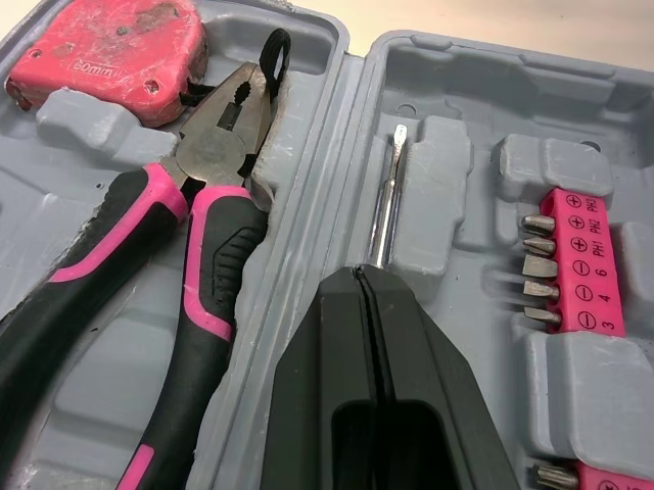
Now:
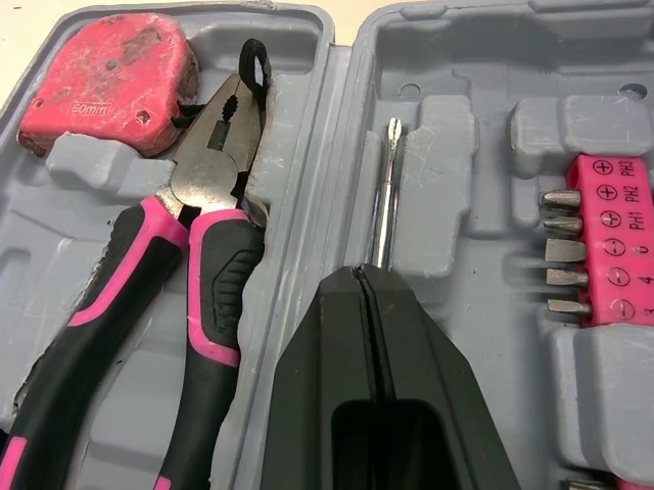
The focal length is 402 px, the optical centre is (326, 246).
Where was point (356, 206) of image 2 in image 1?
[360, 203]
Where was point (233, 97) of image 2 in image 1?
[246, 83]
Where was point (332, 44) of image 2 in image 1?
[346, 52]
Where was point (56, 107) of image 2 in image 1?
[56, 61]
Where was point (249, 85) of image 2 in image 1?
[267, 73]
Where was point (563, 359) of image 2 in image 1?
[536, 358]
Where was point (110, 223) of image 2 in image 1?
[101, 185]
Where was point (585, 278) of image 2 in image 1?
[556, 291]
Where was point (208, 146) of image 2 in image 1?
[218, 125]
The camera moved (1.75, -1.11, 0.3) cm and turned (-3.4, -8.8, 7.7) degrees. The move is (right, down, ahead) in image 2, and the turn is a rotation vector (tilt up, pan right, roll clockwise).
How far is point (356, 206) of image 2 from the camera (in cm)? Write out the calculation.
Same point in image 1: (360, 203)
Lens distortion: small
With the camera's turn undone = (360, 203) rotated by (3.4, 8.8, -7.7) degrees = (416, 169)
Shift in x = 416 - 356 = 60 px
Pixels from centre = 416 - 326 = 90 px
Depth = (focal length * move right - pixels from centre * move ahead) / shift = (402 * 1.75 - 90 * 0.3) / 60 = (703.5 - 27) / 60 = 676.5 / 60 = 11.3 cm
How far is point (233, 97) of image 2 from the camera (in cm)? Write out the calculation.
Same point in image 1: (246, 83)
Lens distortion: small
With the camera's turn undone = (246, 83) rotated by (3.4, 8.8, -7.7) degrees = (285, 67)
Shift in x = 285 - 233 = 52 px
Pixels from centre = 285 - 326 = -41 px
Depth = (focal length * move right - pixels from centre * move ahead) / shift = (402 * 1.75 - (-41) * 0.3) / 52 = (703.5 - (-12.3)) / 52 = 715.8 / 52 = 13.8 cm
